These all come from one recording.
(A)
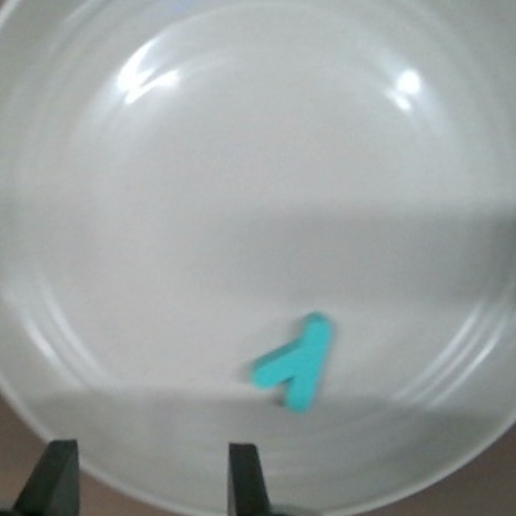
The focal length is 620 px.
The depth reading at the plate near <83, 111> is 20 cm.
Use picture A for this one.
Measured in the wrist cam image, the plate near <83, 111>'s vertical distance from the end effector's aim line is 10 cm up.
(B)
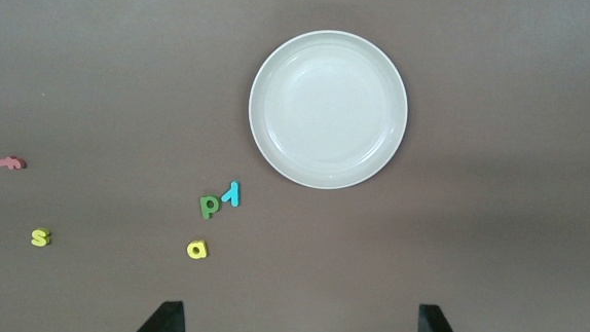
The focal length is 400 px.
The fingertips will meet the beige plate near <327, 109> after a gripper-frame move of 1 cm right, 9 cm up and 37 cm forward.
